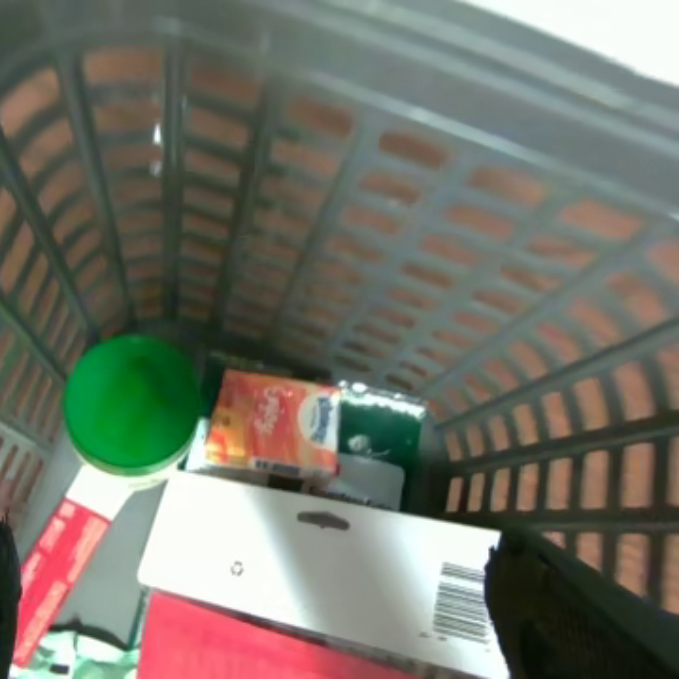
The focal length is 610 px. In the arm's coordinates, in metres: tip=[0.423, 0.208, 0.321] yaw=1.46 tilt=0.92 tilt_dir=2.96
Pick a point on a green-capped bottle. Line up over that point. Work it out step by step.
Green-capped bottle: at (132, 400)
Spot straight below the gripper: (211, 608)
Error right in the image ≈ -0.041 m
Error up in the image ≈ 0.087 m
Image right, in the arm's axes = (cos(yaw), sin(yaw)) = (cos(1.46), sin(1.46)) = (0.111, 0.994)
Image up, in the arm's axes = (-sin(yaw), cos(yaw)) = (-0.994, 0.111)
Move = error right · image right + error up · image up = -0.041 · (0.111, 0.994) + 0.087 · (-0.994, 0.111) = (-0.091, -0.031) m
Target = tip + move = (0.423, 0.208) + (-0.091, -0.031) = (0.332, 0.177) m
Distance to move = √((-0.091)² + (-0.031)²) = 0.096 m
Lined up before moving (within 0.02 m)? 0.096 ≥ 0.02, so no
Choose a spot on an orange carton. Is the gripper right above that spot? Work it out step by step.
Orange carton: at (270, 419)
Spot straight below the gripper: (211, 608)
Error right in the image ≈ 0.029 m
Error up in the image ≈ 0.096 m
Image right, in the arm's axes = (cos(yaw), sin(yaw)) = (cos(1.46), sin(1.46)) = (0.111, 0.994)
Image up, in the arm's axes = (-sin(yaw), cos(yaw)) = (-0.994, 0.111)
Move = error right · image right + error up · image up = 0.029 · (0.111, 0.994) + 0.096 · (-0.994, 0.111) = (-0.092, 0.039) m
Target = tip + move = (0.423, 0.208) + (-0.092, 0.039) = (0.331, 0.247) m
Distance to move = √((-0.092)² + 0.039²) = 0.100 m
Lined up (within 0.02 m)? 0.100 ≥ 0.02, so no
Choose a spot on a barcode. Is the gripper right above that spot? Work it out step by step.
Barcode: at (463, 602)
Spot straight below the gripper: (211, 608)
Error right in the image ≈ 0.111 m
Error up in the image ≈ 0.002 m
Image right, in the arm's axes = (cos(yaw), sin(yaw)) = (cos(1.46), sin(1.46)) = (0.111, 0.994)
Image up, in the arm's axes = (-sin(yaw), cos(yaw)) = (-0.994, 0.111)
Move = error right · image right + error up · image up = 0.111 · (0.111, 0.994) + 0.002 · (-0.994, 0.111) = (0.010, 0.111) m
Target = tip + move = (0.423, 0.208) + (0.010, 0.111) = (0.433, 0.319) m
Distance to move = √(0.010² + 0.111²) = 0.111 m
Lined up (within 0.02 m)? 0.111 ≥ 0.02, so no
